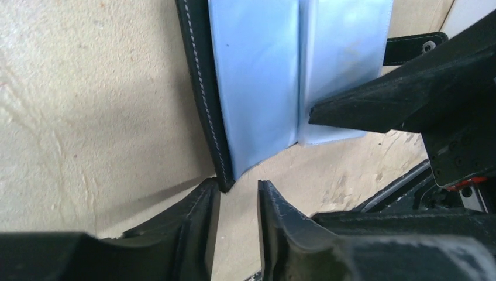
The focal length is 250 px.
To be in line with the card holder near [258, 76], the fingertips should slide one centimetre right.
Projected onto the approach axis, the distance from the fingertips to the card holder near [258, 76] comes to four centimetres.
